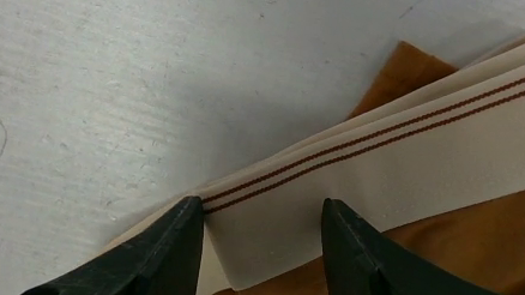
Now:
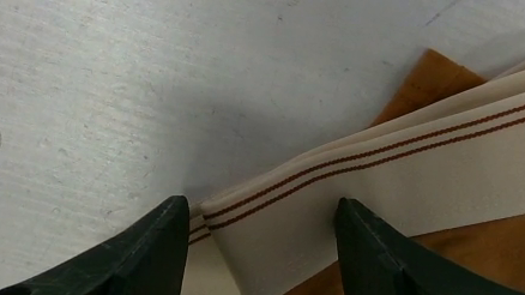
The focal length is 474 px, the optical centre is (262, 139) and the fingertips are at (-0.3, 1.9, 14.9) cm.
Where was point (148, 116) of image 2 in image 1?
[142, 111]
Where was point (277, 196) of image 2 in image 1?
[264, 188]
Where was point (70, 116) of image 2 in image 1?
[69, 113]
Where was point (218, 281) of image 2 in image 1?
[212, 265]
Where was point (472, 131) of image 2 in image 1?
[447, 117]
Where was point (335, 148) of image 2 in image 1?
[317, 141]
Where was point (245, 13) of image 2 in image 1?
[228, 12]
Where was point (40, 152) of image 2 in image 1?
[43, 147]
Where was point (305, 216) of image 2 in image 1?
[290, 207]
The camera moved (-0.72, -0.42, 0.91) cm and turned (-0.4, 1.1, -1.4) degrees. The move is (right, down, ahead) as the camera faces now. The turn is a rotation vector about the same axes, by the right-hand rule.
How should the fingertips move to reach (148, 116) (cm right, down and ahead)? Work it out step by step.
In image 1: (142, 111)
Lens distortion: small
Without the rotation = (142, 111) rotated by (0.4, -1.1, 1.4) degrees = (133, 104)
Disparity in x = 133 - 148 = -15 px
Pixels from centre = 133 - 262 = -129 px
Depth = (focal length × move right - pixels from centre × move ahead) / disparity = (474 × (-0.72) - (-129) × 0.91) / (-15) = (-341.28 - (-117.39)) / (-15) = -223.89 / (-15) = 14.9 cm
Right of the camera = (x - centre x) × depth / focal length = (148 - 262) × 14.9 / 474 = -3.6 cm
Down from the camera = (y - centre y) × depth / focal length = (116 - 139) × 14.9 / 474 = -0.7 cm
From the fingertips = (right, down, depth) - fingertips = (-3.6, -0.7, 14.9) - (-0.3, 1.9, 14.9) = (-3.3, -2.6, 0.0) cm
Between the fingers? no
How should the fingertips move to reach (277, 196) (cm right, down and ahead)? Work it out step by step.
In image 1: (264, 188)
Lens distortion: small
Without the rotation = (264, 188) rotated by (0.4, -1.1, 1.4) degrees = (254, 185)
Disparity in x = 254 - 277 = -23 px
Pixels from centre = 254 - 262 = -8 px
Depth = (focal length × move right - pixels from centre × move ahead) / disparity = (474 × (-0.72) - (-8) × 0.91) / (-23) = (-341.28 - (-7.28)) / (-23) = -334 / (-23) = 14.5 cm
Right of the camera = (x - centre x) × depth / focal length = (277 - 262) × 14.5 / 474 = 0.5 cm
Down from the camera = (y - centre y) × depth / focal length = (196 - 139) × 14.5 / 474 = 1.7 cm
From the fingertips = (right, down, depth) - fingertips = (0.5, 1.7, 14.5) - (-0.3, 1.9, 14.9) = (0.8, -0.2, -0.4) cm
Between the fingers? yes
